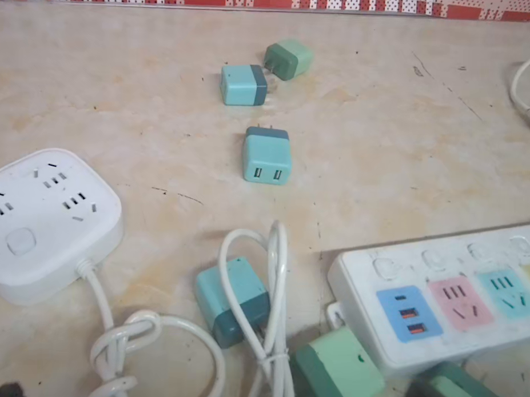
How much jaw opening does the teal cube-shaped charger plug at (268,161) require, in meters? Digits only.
0.043
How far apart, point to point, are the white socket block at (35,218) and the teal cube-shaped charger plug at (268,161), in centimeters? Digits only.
19.1
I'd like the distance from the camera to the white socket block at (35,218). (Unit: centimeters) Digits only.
26.8
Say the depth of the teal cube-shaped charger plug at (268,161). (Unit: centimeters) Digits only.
34.1
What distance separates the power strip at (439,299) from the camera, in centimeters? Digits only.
26.5
